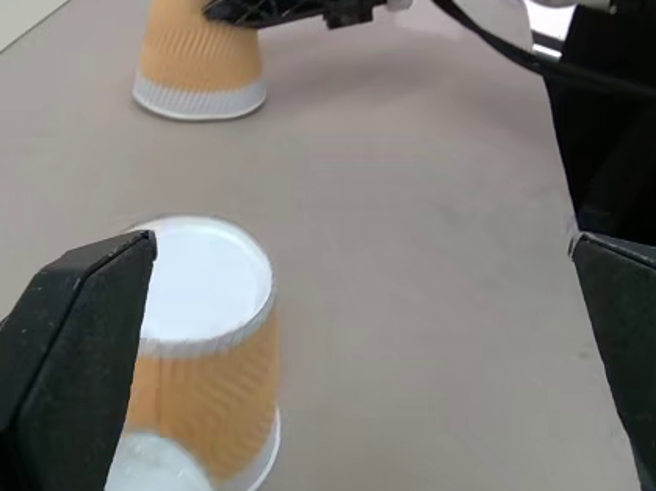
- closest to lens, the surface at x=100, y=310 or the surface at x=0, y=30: the surface at x=100, y=310
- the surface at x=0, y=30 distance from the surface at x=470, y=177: 36.2cm
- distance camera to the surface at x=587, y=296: 10.0cm
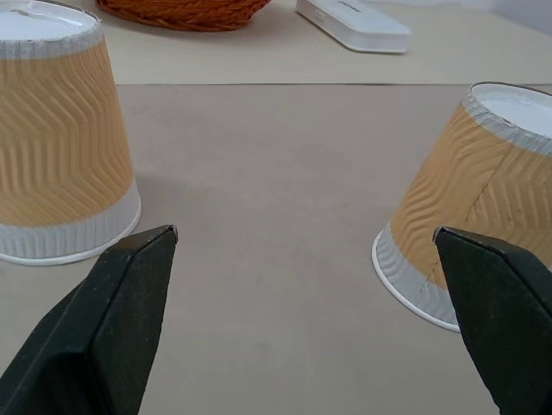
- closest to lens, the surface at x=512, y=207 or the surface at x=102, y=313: the surface at x=102, y=313
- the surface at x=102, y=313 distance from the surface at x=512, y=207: 14.2cm
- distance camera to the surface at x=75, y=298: 6.5cm
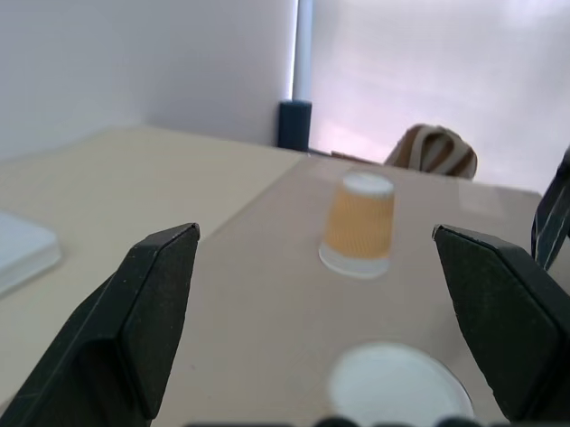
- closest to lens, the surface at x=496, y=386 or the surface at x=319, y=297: the surface at x=496, y=386
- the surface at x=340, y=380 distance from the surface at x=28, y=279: 27.7cm
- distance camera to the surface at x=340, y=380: 24.1cm
